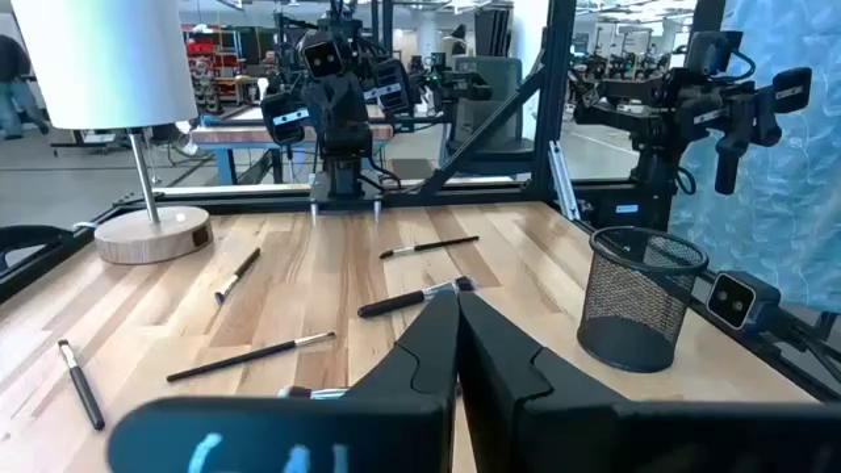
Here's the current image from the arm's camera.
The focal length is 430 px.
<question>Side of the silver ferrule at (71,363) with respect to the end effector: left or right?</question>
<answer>left</answer>
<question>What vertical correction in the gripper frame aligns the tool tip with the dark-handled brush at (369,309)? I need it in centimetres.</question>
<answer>down 15.7 cm</answer>
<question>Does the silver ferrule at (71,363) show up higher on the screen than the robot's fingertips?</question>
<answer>no</answer>
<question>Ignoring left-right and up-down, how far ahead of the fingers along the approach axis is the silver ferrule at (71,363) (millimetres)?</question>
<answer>199 mm</answer>
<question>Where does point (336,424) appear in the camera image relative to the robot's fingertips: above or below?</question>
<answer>below</answer>
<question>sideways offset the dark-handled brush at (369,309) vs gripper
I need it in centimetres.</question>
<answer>left 6.5 cm</answer>
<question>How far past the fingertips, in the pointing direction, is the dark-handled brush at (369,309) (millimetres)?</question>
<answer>285 mm</answer>
